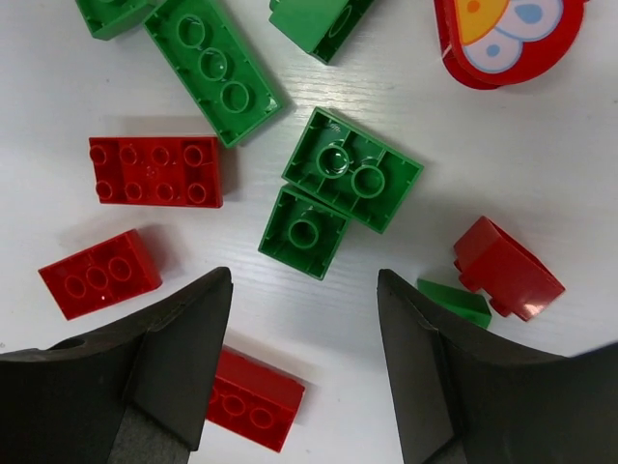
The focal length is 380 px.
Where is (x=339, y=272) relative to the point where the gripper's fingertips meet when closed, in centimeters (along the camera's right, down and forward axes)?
(1.6, 0.2, 3.7)

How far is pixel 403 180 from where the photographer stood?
0.15 m

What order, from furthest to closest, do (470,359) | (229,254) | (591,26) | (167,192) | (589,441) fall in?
(229,254)
(167,192)
(591,26)
(470,359)
(589,441)

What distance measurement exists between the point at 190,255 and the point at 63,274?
67 mm

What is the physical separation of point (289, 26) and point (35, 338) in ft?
0.83

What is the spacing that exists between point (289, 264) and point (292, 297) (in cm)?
3.6

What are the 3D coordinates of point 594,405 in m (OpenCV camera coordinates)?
(0.027, 0.017, 0.036)

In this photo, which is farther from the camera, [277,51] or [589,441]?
[277,51]

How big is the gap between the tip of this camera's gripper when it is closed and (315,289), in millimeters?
44

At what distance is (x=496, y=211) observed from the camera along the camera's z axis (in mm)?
162

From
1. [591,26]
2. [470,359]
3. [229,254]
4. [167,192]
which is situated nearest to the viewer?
[470,359]

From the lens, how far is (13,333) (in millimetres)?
248

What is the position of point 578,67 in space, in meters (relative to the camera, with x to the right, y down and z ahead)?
(0.098, -0.061, 0.141)

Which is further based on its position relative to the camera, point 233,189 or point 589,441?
point 233,189

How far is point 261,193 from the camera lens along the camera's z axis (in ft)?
0.60

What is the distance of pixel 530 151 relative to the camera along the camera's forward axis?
0.15m

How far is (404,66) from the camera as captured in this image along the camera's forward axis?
154 millimetres

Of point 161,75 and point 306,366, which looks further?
point 306,366

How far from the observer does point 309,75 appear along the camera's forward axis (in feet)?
0.53

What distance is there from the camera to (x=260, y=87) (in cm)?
16.1

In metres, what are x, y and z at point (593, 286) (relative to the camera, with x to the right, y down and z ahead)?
(0.120, 0.025, 0.163)

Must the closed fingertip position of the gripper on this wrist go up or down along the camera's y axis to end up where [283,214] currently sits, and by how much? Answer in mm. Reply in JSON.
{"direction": "up", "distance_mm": 26}

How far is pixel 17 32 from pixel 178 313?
186 mm

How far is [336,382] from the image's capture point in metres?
0.20

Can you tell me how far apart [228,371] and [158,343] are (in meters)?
0.12

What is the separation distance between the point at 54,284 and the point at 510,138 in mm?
231

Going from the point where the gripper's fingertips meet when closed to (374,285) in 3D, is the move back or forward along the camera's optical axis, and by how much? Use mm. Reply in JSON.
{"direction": "forward", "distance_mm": 35}
